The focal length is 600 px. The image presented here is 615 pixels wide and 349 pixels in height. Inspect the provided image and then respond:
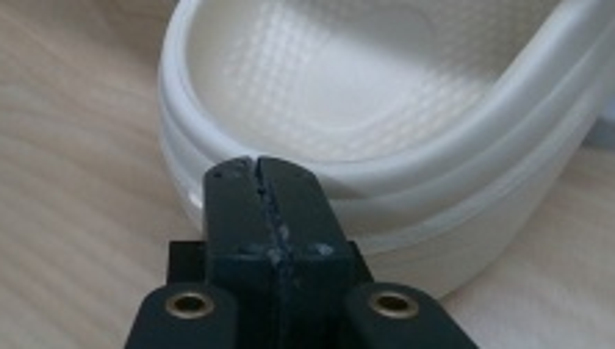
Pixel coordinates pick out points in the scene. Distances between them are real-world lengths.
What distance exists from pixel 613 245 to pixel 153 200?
4.81 inches

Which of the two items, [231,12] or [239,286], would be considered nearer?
[239,286]

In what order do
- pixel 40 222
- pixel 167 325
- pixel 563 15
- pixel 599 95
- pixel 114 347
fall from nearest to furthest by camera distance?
1. pixel 167 325
2. pixel 563 15
3. pixel 599 95
4. pixel 114 347
5. pixel 40 222

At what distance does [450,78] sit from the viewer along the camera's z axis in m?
0.17

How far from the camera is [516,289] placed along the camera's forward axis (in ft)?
0.52

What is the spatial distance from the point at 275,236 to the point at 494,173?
52mm

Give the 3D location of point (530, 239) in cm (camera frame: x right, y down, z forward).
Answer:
(5.6, 1.7, 16.5)

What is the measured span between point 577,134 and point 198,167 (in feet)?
0.26

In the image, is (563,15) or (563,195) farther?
(563,195)

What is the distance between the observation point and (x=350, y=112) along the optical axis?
16.5cm

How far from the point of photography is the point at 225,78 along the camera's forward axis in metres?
0.16

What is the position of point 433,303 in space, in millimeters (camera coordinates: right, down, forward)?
(15, 16, 77)

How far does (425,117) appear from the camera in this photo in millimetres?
161

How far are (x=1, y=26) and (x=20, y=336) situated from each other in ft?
0.42

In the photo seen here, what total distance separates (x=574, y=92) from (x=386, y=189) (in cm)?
4.2

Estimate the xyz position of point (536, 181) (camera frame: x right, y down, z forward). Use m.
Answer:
(0.047, 0.001, 0.137)

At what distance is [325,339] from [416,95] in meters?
0.10

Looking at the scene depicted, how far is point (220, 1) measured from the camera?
0.15 m

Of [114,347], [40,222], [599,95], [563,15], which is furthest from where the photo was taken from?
[40,222]

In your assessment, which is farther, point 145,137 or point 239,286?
point 145,137

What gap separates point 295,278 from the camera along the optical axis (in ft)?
0.25

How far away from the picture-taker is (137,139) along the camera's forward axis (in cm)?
18.9

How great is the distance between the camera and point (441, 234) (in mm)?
124
